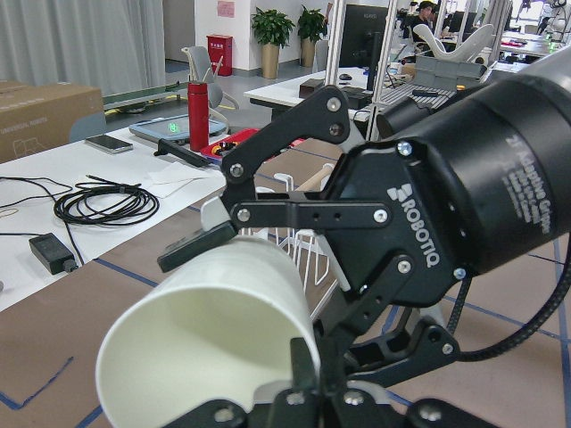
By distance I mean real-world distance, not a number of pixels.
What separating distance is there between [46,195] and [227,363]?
1.020 metres

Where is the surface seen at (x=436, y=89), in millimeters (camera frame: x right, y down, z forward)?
(812, -688, 2255)

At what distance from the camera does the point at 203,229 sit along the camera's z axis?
0.177 metres

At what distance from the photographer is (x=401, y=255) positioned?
0.175m

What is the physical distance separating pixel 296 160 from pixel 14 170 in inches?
31.00

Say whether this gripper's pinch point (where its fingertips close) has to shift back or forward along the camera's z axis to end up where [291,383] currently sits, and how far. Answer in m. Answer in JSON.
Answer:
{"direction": "back", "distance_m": 0.031}

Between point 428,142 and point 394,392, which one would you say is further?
point 394,392

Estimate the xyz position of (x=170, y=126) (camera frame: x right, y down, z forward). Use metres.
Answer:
(-0.422, -0.324, 1.494)

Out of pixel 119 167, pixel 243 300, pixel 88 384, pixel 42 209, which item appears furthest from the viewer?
pixel 119 167

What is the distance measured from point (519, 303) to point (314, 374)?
0.680 metres

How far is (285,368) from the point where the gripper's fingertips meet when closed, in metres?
0.042

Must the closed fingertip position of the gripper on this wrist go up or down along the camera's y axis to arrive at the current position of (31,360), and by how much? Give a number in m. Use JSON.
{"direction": "down", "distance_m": 0.122}

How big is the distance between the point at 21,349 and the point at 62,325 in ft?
0.179

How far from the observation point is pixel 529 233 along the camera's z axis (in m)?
0.161

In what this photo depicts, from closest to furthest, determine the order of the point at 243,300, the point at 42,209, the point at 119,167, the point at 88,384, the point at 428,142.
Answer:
the point at 428,142
the point at 243,300
the point at 88,384
the point at 42,209
the point at 119,167

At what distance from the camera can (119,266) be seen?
69.1cm

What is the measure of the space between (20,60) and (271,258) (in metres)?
3.893

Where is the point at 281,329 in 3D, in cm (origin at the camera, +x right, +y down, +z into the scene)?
(-0.3, 5.8, 20.9)

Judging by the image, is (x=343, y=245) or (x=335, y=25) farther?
(x=335, y=25)

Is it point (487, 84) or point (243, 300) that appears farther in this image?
point (243, 300)

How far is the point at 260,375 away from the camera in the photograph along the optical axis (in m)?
0.200

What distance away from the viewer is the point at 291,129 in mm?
168

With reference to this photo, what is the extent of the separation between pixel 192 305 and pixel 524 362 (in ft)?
1.793

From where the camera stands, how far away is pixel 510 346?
20.1 cm

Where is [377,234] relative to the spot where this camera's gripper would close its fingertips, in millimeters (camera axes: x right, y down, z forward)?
(26, -49, 17)

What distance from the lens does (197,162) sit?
49.66 inches

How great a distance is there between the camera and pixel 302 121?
16.7 centimetres
